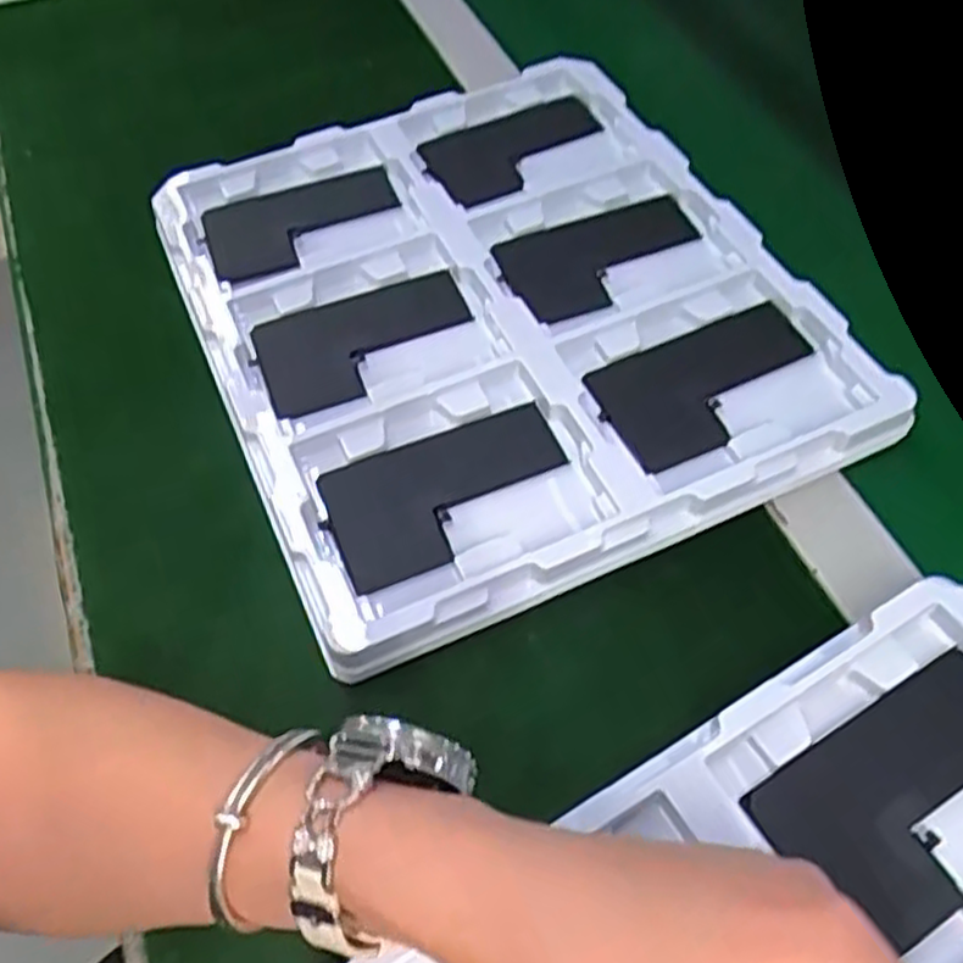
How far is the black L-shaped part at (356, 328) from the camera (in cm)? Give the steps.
Edges: (263, 378), (468, 309)
Real span ~ 10.6 cm
Span in the image = sqrt((468 - 263)**2 + (378 - 309)**2) = 216 px
Focal length ~ 890 px
Depth = focal length * real span / span in the image = 890 * 10.6 / 216 = 43.7 cm
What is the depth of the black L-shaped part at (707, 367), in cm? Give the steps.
Edges: (614, 430), (811, 346)
Real span ~ 9.9 cm
Span in the image = sqrt((811 - 614)**2 + (430 - 346)**2) = 214 px
Depth = focal length * real span / span in the image = 890 * 9.9 / 214 = 41.2 cm
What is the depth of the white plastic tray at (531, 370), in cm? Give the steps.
Edges: (314, 639), (911, 383)
Real span ~ 32.7 cm
Span in the image = sqrt((911 - 314)**2 + (639 - 383)**2) = 650 px
Depth = focal length * real span / span in the image = 890 * 32.7 / 650 = 44.8 cm
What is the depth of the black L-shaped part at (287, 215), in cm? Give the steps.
Edges: (209, 250), (397, 197)
Real span ~ 10.5 cm
Span in the image = sqrt((397 - 209)**2 + (250 - 197)**2) = 195 px
Depth = focal length * real span / span in the image = 890 * 10.5 / 195 = 47.9 cm
